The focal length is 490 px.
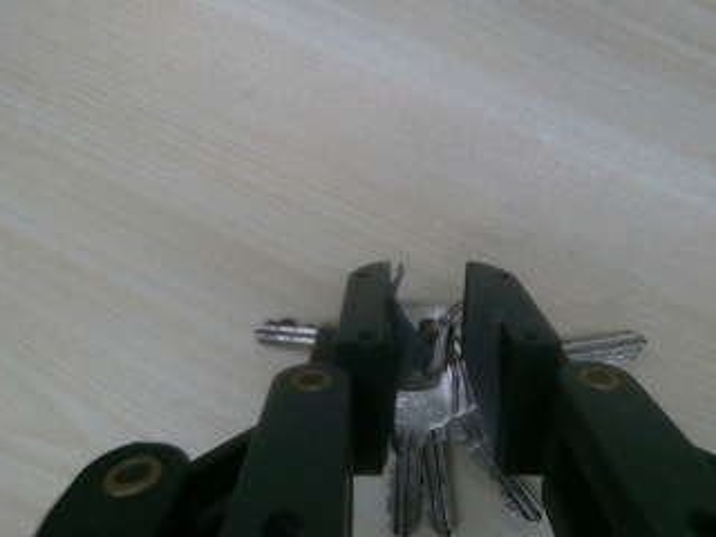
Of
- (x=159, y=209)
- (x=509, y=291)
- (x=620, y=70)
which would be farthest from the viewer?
(x=159, y=209)

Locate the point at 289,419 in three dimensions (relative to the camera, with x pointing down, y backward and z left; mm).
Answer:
(19, -62, 9)

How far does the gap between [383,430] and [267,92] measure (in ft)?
0.323

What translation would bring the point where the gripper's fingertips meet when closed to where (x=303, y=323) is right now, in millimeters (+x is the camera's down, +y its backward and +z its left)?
(9, -24, 30)

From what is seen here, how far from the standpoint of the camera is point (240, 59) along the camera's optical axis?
13.6 cm

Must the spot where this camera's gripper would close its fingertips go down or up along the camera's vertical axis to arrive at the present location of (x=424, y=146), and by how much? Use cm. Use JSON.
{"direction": "up", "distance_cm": 3.9}

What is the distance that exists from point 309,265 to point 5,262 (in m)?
0.093

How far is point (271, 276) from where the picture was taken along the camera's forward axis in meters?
0.137

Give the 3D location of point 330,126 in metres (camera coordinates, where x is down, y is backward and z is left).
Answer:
(-0.039, -0.132, 0.007)

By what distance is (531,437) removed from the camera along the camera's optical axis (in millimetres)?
74

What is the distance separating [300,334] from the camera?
134mm

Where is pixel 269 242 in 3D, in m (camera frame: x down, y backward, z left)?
(-0.007, -0.137, 0.024)

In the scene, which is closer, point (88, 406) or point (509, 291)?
point (509, 291)

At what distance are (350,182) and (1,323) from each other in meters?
0.114

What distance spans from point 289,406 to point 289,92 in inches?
3.79

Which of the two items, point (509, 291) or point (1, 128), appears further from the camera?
point (1, 128)

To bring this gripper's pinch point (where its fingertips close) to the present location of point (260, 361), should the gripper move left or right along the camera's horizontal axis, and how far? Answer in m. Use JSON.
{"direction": "left", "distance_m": 0.042}

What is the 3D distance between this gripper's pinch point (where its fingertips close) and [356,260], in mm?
27

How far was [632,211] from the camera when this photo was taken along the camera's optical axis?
121mm

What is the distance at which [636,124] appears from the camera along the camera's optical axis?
120 mm

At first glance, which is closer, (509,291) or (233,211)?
(509,291)

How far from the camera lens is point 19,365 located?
151mm

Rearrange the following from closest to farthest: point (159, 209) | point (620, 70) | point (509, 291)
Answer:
point (509, 291) → point (620, 70) → point (159, 209)

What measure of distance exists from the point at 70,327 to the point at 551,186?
0.143 m

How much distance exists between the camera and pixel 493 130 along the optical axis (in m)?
0.126

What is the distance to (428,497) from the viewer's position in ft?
0.418

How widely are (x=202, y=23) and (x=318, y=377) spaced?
0.371ft
